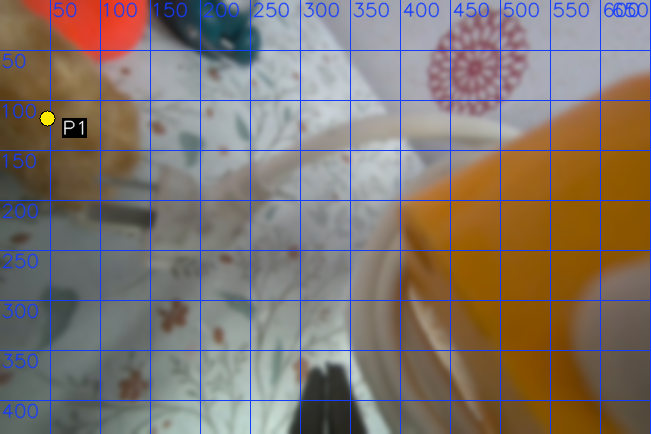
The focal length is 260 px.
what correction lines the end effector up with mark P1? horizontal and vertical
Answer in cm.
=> Slide 11.6 cm left and 7.7 cm up.
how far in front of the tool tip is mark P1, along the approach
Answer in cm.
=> Around 5.3 cm to go.
